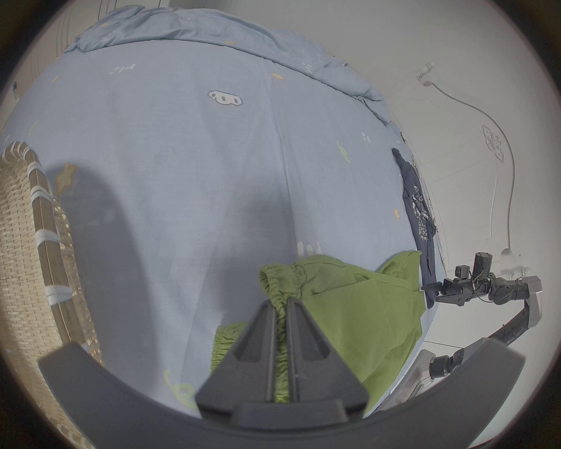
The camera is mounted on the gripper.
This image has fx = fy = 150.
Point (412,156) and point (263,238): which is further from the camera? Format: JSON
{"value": "point (412,156)"}
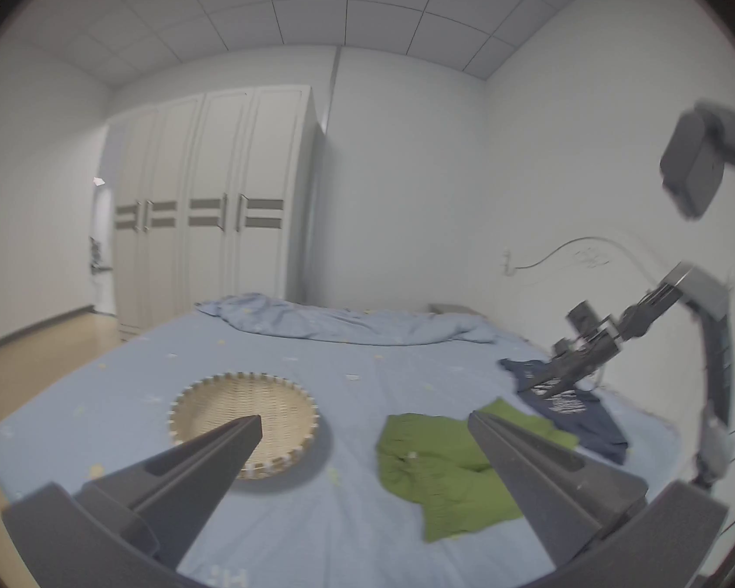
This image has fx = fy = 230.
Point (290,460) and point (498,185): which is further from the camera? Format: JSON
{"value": "point (498,185)"}
